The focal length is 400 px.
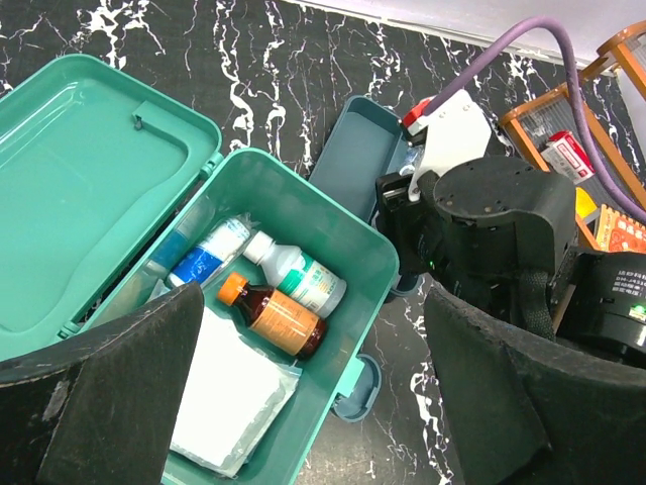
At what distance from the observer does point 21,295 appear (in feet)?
0.84

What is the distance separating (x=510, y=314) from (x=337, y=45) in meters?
0.43

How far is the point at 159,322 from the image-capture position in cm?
11.2

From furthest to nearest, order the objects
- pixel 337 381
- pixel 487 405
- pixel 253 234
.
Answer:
pixel 253 234 > pixel 337 381 > pixel 487 405

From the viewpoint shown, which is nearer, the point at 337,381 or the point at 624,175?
the point at 337,381

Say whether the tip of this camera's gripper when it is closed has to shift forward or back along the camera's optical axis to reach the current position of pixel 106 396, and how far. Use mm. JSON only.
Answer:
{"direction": "back", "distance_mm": 66}

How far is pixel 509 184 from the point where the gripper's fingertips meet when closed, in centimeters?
13.7

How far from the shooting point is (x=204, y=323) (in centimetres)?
29.6

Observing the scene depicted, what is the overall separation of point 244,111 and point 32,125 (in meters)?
0.21

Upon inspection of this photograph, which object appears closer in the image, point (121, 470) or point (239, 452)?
point (121, 470)

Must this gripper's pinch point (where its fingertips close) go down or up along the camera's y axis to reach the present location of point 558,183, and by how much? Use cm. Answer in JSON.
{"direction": "up", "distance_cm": 5.1}

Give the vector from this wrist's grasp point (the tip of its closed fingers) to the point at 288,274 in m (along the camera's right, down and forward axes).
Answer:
(-0.023, 0.008, 0.213)

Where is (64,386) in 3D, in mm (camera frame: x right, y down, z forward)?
(-45, 25, 69)

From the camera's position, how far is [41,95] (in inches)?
12.12

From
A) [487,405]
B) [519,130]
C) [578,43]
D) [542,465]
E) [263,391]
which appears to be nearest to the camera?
[542,465]

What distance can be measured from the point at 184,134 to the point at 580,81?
0.59 metres

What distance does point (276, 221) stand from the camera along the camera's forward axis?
36.9cm

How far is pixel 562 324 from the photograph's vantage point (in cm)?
22.9

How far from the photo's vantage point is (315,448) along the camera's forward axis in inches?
14.45

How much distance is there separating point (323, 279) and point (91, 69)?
0.26m

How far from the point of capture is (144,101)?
31.9 cm

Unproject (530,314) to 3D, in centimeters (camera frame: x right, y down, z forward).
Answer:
(12.3, 4.0, 22.5)

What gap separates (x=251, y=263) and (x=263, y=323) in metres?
0.07

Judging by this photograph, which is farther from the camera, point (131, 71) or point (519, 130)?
point (519, 130)

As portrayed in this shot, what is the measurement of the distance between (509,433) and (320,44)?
53.5cm

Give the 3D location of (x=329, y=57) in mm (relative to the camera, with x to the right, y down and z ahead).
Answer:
(18, -248, 520)

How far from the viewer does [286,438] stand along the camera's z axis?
0.922ft
